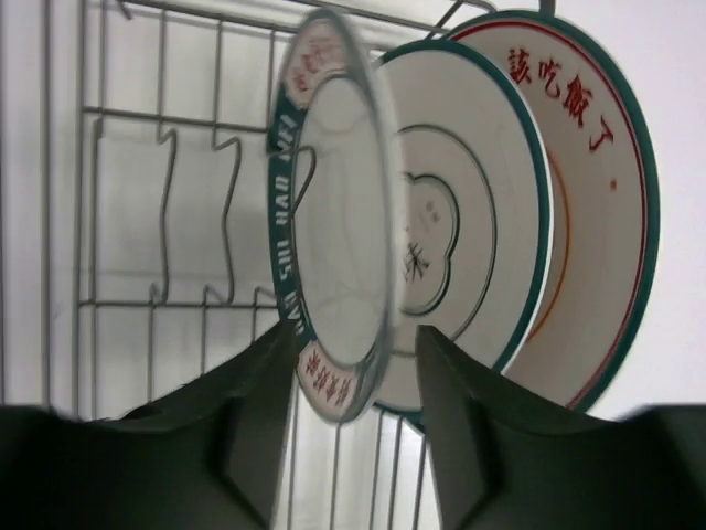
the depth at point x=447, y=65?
18.3 centimetres.
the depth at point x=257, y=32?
27.2 centimetres.
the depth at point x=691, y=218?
38.7 centimetres.
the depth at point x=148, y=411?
7.4 centimetres.
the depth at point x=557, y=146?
15.5 centimetres.
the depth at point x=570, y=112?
15.1 centimetres.
